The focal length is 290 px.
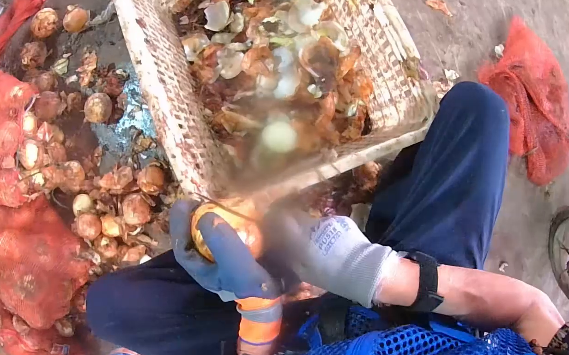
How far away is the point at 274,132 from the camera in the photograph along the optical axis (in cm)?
50.6

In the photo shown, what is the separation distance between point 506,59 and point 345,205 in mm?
626

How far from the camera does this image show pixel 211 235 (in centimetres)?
24.9

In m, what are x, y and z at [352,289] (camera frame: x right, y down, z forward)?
(0.067, 0.108, 0.257)

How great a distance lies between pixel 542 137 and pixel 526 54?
0.255m

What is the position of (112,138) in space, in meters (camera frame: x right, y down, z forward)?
(-0.434, -0.115, 0.626)

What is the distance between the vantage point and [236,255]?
25.4cm

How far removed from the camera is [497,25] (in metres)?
0.583

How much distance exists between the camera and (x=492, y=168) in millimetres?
268

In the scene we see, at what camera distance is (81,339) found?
2.178ft

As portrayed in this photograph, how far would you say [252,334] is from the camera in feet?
0.913

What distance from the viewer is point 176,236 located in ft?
0.922

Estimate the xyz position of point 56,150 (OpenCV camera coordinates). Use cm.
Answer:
(-59.2, -9.7, 56.8)

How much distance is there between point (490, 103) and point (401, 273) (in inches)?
8.74

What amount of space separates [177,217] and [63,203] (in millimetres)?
632

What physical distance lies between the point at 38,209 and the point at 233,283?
26.18 inches

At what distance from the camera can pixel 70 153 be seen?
0.622 meters

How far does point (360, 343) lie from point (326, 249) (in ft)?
0.320
